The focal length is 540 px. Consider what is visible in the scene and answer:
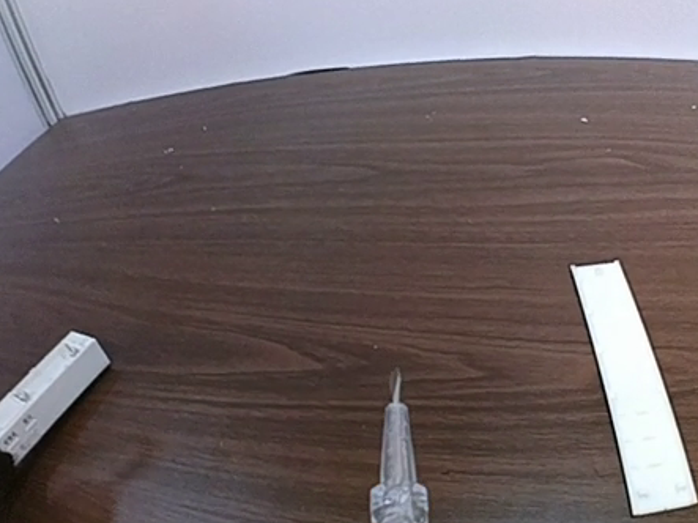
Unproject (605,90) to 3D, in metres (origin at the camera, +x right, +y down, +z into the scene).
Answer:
(0.242, -0.165, 0.451)

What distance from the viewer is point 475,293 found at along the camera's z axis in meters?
0.292

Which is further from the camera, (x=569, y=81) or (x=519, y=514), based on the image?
(x=569, y=81)

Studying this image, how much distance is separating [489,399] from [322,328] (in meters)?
0.103

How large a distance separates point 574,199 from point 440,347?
152mm

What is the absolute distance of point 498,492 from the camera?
20.2cm

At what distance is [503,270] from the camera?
300 mm

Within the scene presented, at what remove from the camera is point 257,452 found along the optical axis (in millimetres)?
244

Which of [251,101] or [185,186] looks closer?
[185,186]

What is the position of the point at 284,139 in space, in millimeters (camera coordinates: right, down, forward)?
(-62, -116, 499)

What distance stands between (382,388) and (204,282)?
157mm

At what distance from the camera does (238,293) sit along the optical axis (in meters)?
0.339

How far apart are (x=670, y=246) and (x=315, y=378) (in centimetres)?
22.3

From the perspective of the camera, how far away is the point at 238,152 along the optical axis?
0.499m

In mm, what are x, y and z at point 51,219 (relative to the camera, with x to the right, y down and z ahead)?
(-311, -44, 499)

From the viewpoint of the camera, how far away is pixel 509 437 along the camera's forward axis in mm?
220

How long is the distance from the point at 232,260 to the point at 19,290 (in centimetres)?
21.4

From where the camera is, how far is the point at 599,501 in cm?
18.6

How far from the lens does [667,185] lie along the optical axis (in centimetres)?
32.7

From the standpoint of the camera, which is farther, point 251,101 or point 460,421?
point 251,101

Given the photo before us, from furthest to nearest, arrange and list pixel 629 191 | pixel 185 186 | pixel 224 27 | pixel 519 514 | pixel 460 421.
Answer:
pixel 224 27 > pixel 185 186 > pixel 629 191 > pixel 460 421 > pixel 519 514

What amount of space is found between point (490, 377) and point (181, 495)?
0.527 feet

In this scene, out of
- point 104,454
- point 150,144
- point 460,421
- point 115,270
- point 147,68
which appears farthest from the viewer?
point 147,68
